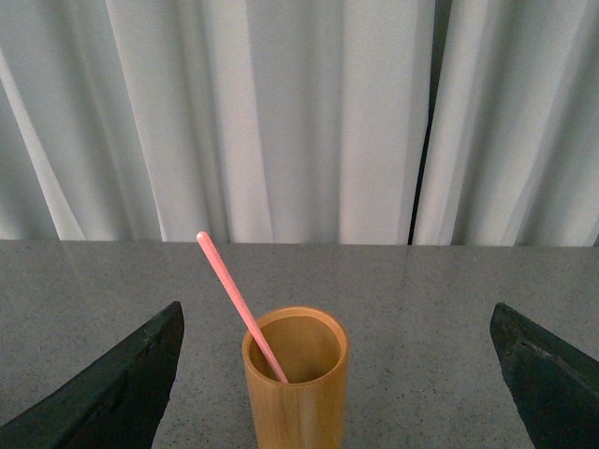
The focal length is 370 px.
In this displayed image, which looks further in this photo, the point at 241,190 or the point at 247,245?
the point at 247,245

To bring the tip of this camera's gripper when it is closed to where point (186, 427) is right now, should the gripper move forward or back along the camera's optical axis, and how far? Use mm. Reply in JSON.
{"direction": "forward", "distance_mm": 256}

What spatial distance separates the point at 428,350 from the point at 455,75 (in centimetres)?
36.0

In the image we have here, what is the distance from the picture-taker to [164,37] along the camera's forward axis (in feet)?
1.63

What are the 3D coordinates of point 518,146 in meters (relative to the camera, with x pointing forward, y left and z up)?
(0.550, -0.325, 0.124)

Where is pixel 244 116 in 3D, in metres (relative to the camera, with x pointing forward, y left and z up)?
(0.530, 0.079, 0.161)

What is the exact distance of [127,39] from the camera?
18.95 inches

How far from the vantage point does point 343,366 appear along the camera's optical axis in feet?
0.87

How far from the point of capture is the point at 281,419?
0.863ft

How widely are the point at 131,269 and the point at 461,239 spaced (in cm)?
56.8

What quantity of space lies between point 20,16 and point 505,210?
0.75m

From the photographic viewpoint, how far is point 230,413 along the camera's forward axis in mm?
368

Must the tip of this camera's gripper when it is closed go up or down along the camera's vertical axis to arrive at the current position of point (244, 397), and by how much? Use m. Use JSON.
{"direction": "down", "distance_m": 0.151}

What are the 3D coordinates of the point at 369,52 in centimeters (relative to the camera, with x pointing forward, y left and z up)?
(48.6, -9.0, 23.2)

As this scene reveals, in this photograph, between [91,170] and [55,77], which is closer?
[55,77]

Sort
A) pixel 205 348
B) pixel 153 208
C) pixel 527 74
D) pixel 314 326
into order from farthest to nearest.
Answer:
pixel 153 208 > pixel 527 74 > pixel 205 348 > pixel 314 326

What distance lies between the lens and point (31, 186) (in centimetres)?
64.3

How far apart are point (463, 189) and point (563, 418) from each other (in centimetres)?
59.6

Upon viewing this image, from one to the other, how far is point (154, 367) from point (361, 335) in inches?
15.95

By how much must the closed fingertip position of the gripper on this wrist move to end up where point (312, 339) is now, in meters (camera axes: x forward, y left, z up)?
(0.214, -0.002, -0.070)

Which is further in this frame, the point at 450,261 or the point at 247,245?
the point at 247,245

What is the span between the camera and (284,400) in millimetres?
252

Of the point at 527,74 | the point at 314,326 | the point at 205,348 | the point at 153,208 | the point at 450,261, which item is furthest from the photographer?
the point at 153,208

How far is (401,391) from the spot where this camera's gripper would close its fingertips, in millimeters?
338

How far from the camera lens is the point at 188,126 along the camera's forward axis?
1.868ft

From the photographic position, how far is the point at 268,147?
55.2cm

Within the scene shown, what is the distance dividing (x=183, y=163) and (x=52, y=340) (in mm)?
301
